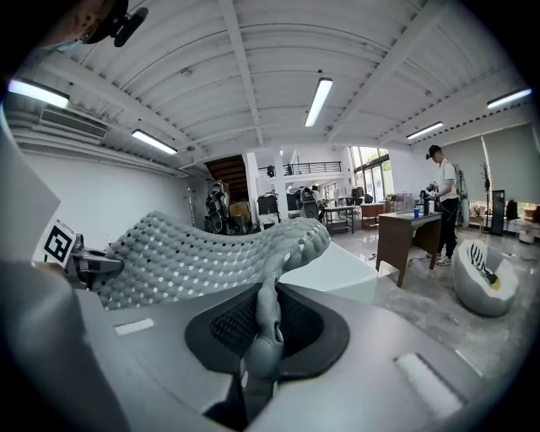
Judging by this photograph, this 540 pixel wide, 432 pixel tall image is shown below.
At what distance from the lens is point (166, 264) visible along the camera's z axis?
0.249 m

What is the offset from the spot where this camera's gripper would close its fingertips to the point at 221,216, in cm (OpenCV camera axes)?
(-106.4, -7.7, 254.2)

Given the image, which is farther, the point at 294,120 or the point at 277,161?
the point at 277,161

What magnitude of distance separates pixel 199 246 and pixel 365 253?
244.7 centimetres

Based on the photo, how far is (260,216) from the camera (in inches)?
116.24

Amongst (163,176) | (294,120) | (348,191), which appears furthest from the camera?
(348,191)

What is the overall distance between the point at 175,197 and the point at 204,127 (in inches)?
102.98

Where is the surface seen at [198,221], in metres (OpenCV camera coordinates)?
(-2.763, 0.151, 4.485)

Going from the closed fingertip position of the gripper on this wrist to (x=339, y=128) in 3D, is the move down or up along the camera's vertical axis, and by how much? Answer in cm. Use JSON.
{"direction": "up", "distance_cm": 208.6}

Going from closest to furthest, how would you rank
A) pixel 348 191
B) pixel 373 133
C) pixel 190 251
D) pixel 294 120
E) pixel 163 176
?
1. pixel 190 251
2. pixel 294 120
3. pixel 373 133
4. pixel 163 176
5. pixel 348 191

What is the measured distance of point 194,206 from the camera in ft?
14.185

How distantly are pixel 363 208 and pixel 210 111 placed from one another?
4239mm

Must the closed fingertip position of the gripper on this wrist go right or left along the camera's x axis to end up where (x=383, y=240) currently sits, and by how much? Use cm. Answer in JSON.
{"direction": "right", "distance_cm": 131.4}

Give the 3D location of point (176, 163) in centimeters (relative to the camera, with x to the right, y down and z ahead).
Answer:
(-277.8, -160.3, 308.5)

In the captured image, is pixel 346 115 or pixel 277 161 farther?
pixel 277 161

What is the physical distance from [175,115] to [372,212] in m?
4.940

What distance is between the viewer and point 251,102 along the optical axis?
61.59 inches

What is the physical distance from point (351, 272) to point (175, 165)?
4.517m

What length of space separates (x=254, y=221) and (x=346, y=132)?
11.872ft

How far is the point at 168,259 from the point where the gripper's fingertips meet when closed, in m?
0.294

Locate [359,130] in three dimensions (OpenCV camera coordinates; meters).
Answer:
(2.363, -2.346, 2.619)

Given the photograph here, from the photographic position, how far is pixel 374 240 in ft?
7.554

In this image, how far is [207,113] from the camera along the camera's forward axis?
1751 mm

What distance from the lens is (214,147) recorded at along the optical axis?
9.988 feet

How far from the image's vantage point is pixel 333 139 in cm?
300.7

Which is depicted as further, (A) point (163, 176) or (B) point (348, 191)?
(B) point (348, 191)

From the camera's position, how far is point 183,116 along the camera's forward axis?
5.292 feet
